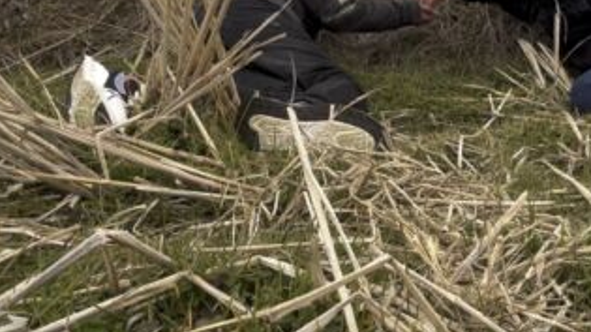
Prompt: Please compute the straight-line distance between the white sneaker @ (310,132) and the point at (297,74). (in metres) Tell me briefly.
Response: About 0.34 m.

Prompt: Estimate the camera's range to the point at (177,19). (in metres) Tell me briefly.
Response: Its depth is about 1.60 m.

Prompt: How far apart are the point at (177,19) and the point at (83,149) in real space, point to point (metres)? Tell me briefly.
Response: Straight line: 0.39 m.

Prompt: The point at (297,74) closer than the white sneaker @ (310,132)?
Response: No

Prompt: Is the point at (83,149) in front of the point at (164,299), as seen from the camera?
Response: No

